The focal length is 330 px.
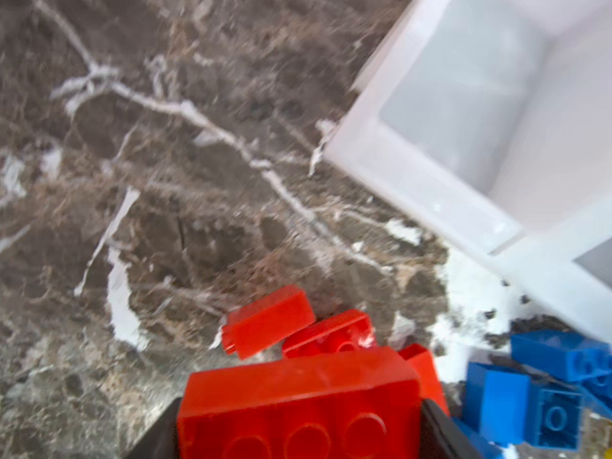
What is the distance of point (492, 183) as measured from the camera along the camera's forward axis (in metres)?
0.214

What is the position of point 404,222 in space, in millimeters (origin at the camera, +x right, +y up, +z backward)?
(60, 4, -203)

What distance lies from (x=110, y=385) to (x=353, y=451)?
13.7cm

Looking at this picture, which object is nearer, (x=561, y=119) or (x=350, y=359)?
(x=350, y=359)

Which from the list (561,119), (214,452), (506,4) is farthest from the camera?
(506,4)

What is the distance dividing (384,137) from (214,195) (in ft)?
0.303

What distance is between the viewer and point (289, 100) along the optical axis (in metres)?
0.189

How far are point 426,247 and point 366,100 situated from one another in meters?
0.101

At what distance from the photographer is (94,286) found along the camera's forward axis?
161 mm

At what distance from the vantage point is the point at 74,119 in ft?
0.533

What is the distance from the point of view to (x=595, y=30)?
0.652ft

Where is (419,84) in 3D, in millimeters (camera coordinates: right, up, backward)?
(71, 85, -207)

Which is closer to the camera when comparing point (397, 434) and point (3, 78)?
point (397, 434)

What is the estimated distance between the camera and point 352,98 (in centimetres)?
19.9

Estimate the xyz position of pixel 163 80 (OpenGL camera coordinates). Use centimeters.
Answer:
(-7.6, 7.4, -17.4)

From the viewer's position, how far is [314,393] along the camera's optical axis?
78 millimetres

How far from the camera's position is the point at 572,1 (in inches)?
8.23

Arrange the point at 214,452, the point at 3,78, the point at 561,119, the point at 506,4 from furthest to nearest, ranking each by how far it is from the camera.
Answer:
the point at 506,4 → the point at 561,119 → the point at 3,78 → the point at 214,452

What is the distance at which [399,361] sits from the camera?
9.1 centimetres

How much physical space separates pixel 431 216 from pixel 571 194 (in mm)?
63

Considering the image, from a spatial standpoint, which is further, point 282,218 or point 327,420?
point 282,218

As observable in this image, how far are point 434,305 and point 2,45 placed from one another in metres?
0.265
